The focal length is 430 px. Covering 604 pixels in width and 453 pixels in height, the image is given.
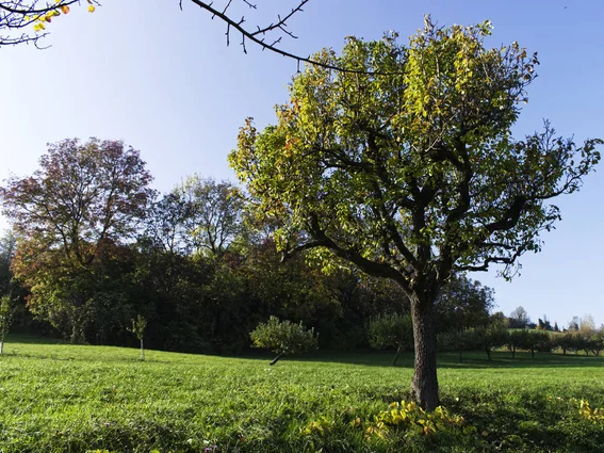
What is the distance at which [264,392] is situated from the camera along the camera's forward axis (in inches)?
303

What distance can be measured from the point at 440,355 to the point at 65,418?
1304 inches

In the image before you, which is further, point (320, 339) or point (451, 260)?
point (320, 339)

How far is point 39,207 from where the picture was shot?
1062 inches

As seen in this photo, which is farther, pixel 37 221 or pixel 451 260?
pixel 37 221

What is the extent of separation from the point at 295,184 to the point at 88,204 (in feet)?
79.2

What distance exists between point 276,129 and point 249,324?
23363mm

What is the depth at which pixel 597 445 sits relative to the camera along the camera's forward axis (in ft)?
23.4

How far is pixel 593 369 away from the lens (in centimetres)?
2049

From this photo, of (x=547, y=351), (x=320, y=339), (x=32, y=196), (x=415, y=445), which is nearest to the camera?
(x=415, y=445)

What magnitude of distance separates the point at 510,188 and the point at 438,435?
4.55 metres

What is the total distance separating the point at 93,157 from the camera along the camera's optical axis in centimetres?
2852

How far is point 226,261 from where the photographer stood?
3241 cm

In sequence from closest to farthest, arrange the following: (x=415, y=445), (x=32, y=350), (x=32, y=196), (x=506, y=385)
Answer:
(x=415, y=445) < (x=506, y=385) < (x=32, y=350) < (x=32, y=196)

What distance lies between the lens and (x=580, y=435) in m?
7.22

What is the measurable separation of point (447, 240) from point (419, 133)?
6.54 ft

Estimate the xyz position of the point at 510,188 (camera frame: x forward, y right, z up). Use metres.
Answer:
(8.02, 3.90, 0.72)

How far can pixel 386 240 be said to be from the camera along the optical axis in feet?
27.9

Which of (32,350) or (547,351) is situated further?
(547,351)

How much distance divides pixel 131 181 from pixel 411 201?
82.8 ft

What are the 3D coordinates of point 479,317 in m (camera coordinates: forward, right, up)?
(41.27, 17.08, -8.69)

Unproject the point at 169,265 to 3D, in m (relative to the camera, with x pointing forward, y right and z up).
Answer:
(30.78, -9.41, -2.81)

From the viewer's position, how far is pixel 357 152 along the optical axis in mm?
8962
